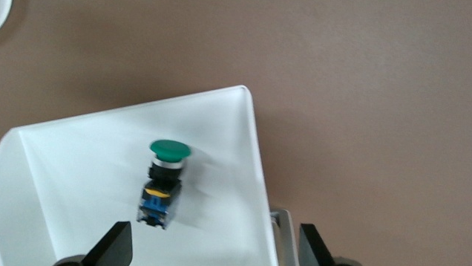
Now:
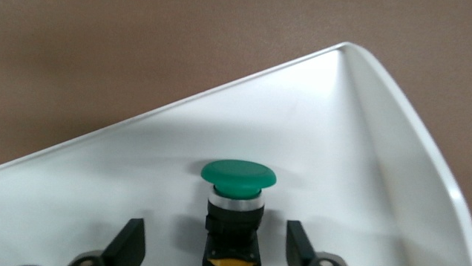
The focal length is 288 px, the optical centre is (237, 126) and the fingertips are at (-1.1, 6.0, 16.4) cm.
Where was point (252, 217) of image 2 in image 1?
[173, 172]
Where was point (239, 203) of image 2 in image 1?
[167, 164]
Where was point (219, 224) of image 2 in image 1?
[152, 173]
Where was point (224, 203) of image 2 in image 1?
[159, 163]
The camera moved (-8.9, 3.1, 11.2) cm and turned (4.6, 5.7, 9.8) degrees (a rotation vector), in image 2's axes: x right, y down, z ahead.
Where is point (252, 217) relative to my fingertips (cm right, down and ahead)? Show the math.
Same point in image 1: (173, 172)
Lens distortion: small
With the camera's turn undone = (173, 172) rotated by (-4.6, -5.7, -9.8) degrees = (152, 211)
Parallax in x = 152 - 252 = -100 px
Pixels from centre = 152 - 237 = -85 px
Depth = (focal length × move right - pixels from centre × move ahead) / parallax = (288 × (-8.9) - (-85) × 11.2) / (-100) = (-2563.2 - (-952)) / (-100) = -1611.2 / (-100) = 16.1 cm
Right of the camera = (x - centre x) × depth / focal length = (252 - 237) × 16.1 / 288 = 0.8 cm
Down from the camera = (y - centre y) × depth / focal length = (217 - 126) × 16.1 / 288 = 5.1 cm
From the fingertips = (right, down, depth) - fingertips = (0.8, 5.1, 16.1) - (-1.1, 6.0, 16.4) = (1.9, -0.9, -0.3) cm
Between the fingers? yes
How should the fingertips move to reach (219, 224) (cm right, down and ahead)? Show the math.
Same point in image 1: (152, 173)
Lens distortion: small
With the camera's turn undone = (152, 173) rotated by (-4.6, -5.7, -9.8) degrees = (130, 216)
Parallax in x = 130 - 219 = -89 px
Pixels from centre = 130 - 237 = -107 px
Depth = (focal length × move right - pixels from centre × move ahead) / parallax = (288 × (-8.9) - (-107) × 11.2) / (-89) = (-2563.2 - (-1198.4)) / (-89) = -1364.8 / (-89) = 15.3 cm
Right of the camera = (x - centre x) × depth / focal length = (219 - 237) × 15.3 / 288 = -1.0 cm
Down from the camera = (y - centre y) × depth / focal length = (224 - 126) × 15.3 / 288 = 5.2 cm
From the fingertips = (right, down, depth) - fingertips = (-1.0, 5.2, 15.3) - (-1.1, 6.0, 16.4) = (0.1, -0.8, -1.1) cm
Between the fingers? yes
